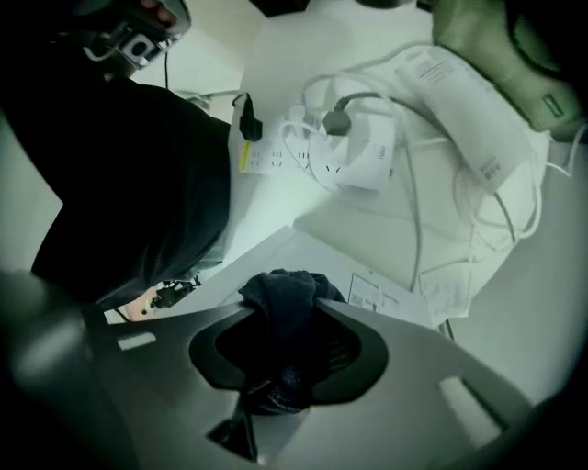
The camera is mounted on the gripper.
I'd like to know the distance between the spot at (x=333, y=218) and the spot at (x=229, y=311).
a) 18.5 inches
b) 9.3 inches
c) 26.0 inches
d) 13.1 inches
b

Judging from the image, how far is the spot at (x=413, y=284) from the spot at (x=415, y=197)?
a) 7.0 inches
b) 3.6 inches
a

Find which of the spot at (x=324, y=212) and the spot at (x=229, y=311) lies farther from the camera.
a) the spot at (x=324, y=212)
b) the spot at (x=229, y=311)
a

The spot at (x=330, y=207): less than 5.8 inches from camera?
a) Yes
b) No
b

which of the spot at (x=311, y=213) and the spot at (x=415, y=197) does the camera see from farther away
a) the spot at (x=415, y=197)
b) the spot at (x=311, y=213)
b

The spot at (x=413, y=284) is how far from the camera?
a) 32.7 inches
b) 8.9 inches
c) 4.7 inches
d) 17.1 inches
b

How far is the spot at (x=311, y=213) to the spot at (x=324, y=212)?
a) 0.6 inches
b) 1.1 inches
b

